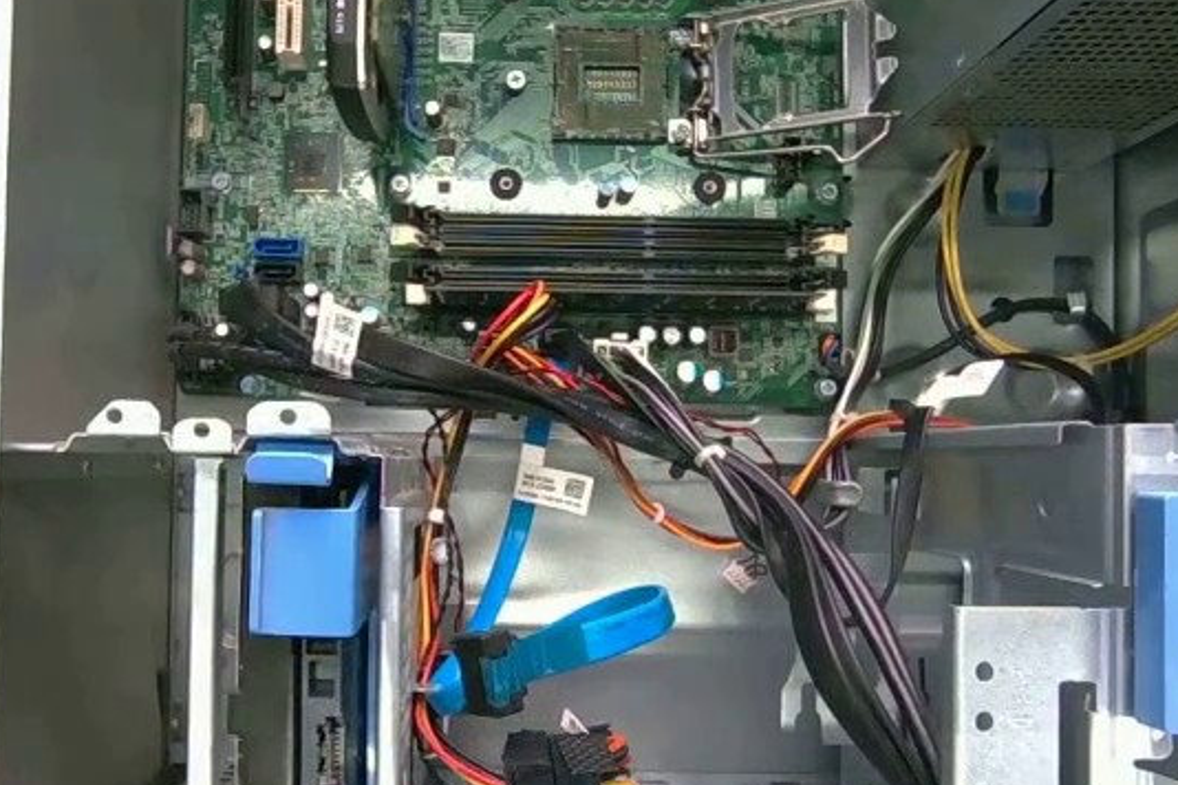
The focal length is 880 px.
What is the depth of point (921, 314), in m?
0.33
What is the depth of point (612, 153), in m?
0.32
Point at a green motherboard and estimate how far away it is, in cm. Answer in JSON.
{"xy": [568, 31], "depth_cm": 32.1}
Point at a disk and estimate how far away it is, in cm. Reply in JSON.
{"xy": [305, 563], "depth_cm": 18.0}
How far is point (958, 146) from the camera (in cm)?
30.8
